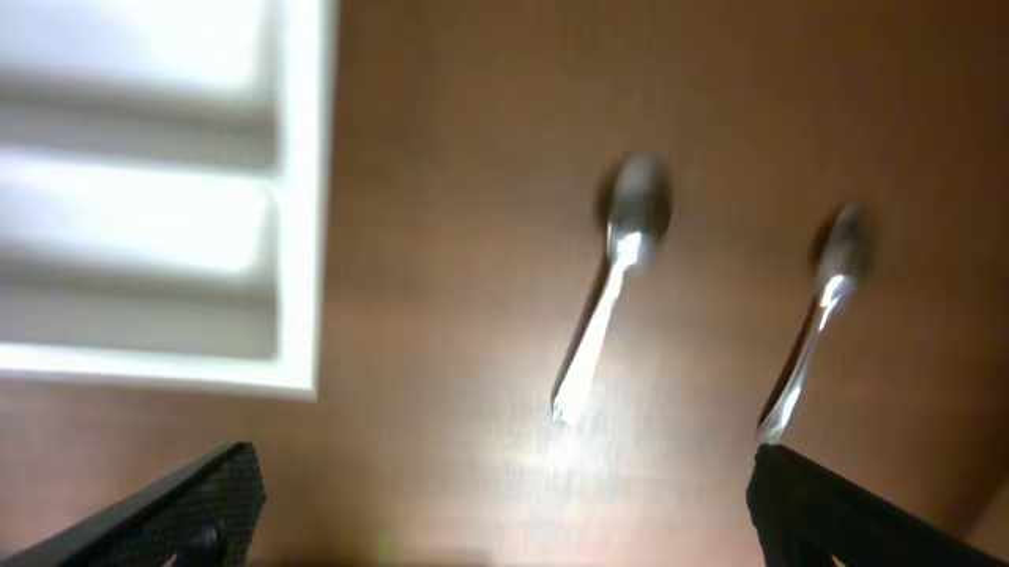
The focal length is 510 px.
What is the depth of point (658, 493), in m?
0.42
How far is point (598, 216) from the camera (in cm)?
32.0
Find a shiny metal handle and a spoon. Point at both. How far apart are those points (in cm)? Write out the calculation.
Shiny metal handle: pixel (576, 383), depth ≈ 36.8 cm
Spoon: pixel (639, 203), depth ≈ 32.0 cm
Difference in the image plane ≈ 12.6 cm
Depth difference = 36.8 - 32.0 = 4.8 cm
Total distance = sqrt(difference in the image plane^2 + depth difference^2) = sqrt(12.6^2 + 4.8^2) = 13.5 cm
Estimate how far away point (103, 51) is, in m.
0.25
